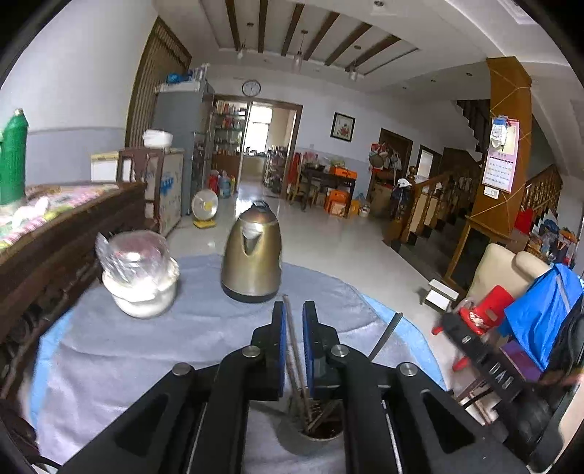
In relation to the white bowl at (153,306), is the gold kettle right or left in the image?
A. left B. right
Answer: B
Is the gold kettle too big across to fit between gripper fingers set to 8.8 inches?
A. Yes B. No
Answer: B
